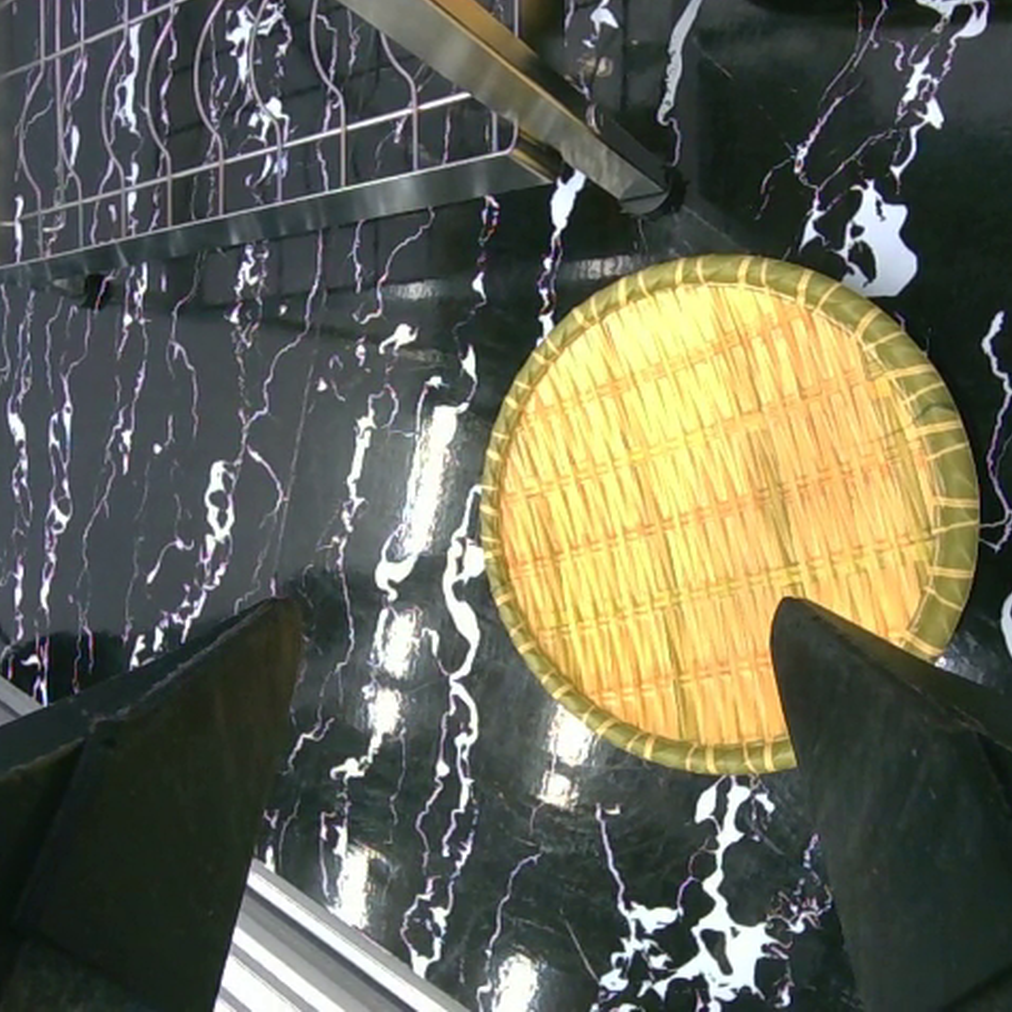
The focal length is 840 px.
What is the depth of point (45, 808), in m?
0.07
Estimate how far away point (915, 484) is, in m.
0.26
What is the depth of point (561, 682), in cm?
31.9
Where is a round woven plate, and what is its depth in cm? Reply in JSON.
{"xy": [727, 512], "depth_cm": 29.7}
